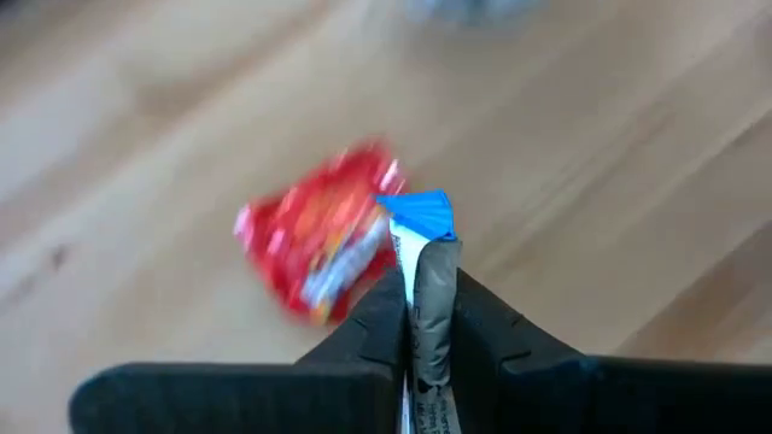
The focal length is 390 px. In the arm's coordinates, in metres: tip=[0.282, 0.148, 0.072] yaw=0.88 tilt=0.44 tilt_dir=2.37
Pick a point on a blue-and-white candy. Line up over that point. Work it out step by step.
Blue-and-white candy: at (422, 247)
Where the gripper would land: (403, 274)
Offset right in the image ≈ -0.004 m
Offset up in the image ≈ 0.011 m
Image right, in the arm's axes = (cos(yaw), sin(yaw)) = (cos(0.88), sin(0.88)) = (0.637, 0.771)
Image up, in the arm's axes = (-sin(yaw), cos(yaw)) = (-0.771, 0.637)
Move = offset right × image right + offset up × image up = -0.004 × (0.637, 0.771) + 0.011 × (-0.771, 0.637) = (-0.011, 0.004) m
Goal = tip + move = (0.282, 0.148) + (-0.011, 0.004) = (0.271, 0.152) m
Length of the move = √((-0.011)² + 0.004²) = 0.012 m
Lined up already (within 0.02 m)? 0.012 < 0.02, so yes
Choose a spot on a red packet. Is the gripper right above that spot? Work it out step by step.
Red packet: at (316, 235)
Where the gripper would land: (403, 274)
Offset right in the image ≈ -0.040 m
Offset up in the image ≈ 0.019 m
Image right, in the arm's axes = (cos(yaw), sin(yaw)) = (cos(0.88), sin(0.88)) = (0.637, 0.771)
Image up, in the arm's axes = (-sin(yaw), cos(yaw)) = (-0.771, 0.637)
Move = offset right × image right + offset up × image up = -0.040 × (0.637, 0.771) + 0.019 × (-0.771, 0.637) = (-0.040, -0.019) m
Goal = tip + move = (0.282, 0.148) + (-0.040, -0.019) = (0.242, 0.129) m
Length of the move = √((-0.040)² + (-0.019)²) = 0.044 m
Lined up (within 0.02 m)? 0.044 ≥ 0.02, so no
